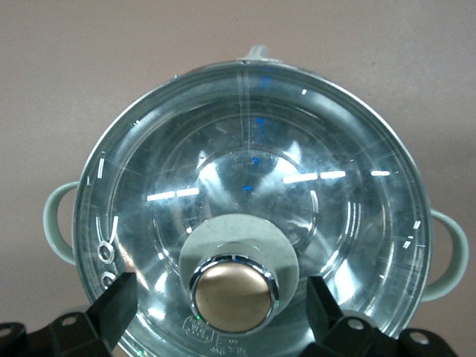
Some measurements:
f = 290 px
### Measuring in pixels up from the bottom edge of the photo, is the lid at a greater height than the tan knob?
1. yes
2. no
1

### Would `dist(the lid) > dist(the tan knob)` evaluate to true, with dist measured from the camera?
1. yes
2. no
1

